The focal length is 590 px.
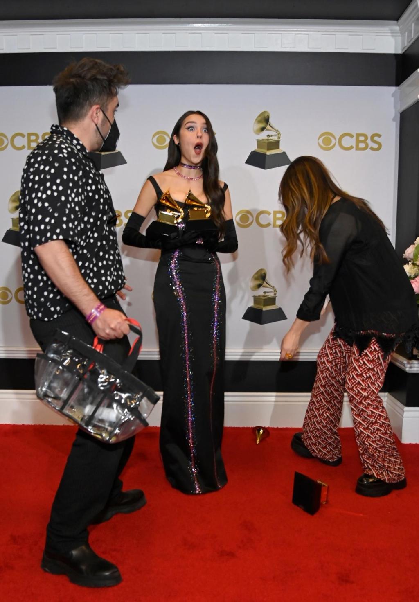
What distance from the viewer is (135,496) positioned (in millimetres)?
2668

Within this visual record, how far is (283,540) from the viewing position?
7.81ft

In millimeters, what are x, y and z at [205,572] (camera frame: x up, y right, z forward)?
(-987, -14, 2162)

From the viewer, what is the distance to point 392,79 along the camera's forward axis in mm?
3537

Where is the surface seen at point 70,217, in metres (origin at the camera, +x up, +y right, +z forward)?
(0.27, -0.44, 1.88)

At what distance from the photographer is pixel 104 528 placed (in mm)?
2465

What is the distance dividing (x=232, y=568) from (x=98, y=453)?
673 millimetres

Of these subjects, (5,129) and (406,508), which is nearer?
(406,508)

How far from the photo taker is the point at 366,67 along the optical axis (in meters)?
3.53

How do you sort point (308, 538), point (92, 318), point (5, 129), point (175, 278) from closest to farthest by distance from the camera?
1. point (92, 318)
2. point (308, 538)
3. point (175, 278)
4. point (5, 129)

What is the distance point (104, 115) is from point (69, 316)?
72 centimetres

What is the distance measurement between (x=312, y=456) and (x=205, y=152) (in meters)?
1.70

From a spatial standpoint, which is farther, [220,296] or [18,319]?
[18,319]

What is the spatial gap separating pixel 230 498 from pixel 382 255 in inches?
51.6

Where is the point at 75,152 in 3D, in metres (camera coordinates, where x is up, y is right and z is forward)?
(0.49, -0.45, 1.97)

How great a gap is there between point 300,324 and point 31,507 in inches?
57.1

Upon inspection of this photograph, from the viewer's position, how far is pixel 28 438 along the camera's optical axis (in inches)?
139

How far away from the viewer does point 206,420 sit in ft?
9.22

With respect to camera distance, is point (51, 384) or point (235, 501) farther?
point (235, 501)

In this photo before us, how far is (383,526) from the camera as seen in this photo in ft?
8.17

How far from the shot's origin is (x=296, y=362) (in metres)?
3.74

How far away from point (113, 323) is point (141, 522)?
3.56 feet

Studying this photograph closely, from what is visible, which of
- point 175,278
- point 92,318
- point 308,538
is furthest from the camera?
point 175,278
